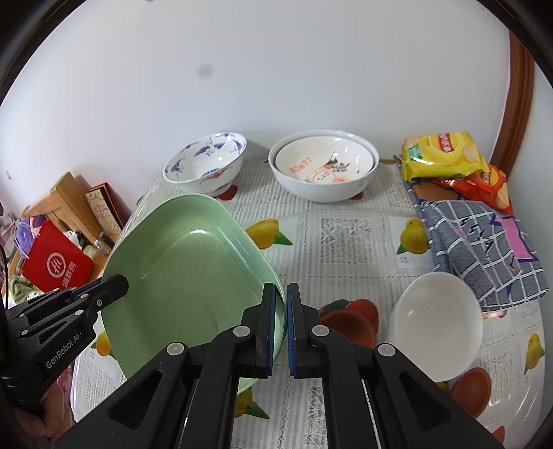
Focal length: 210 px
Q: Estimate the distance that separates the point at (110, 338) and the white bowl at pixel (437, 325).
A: 0.352 m
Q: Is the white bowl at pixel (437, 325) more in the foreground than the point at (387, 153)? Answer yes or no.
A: yes
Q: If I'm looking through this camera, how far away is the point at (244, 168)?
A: 0.467 m
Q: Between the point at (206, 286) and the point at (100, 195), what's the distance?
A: 0.746 m
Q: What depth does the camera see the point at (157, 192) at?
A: 0.465 m
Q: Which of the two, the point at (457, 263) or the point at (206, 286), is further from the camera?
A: the point at (457, 263)
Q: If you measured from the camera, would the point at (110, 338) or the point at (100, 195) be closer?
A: the point at (110, 338)
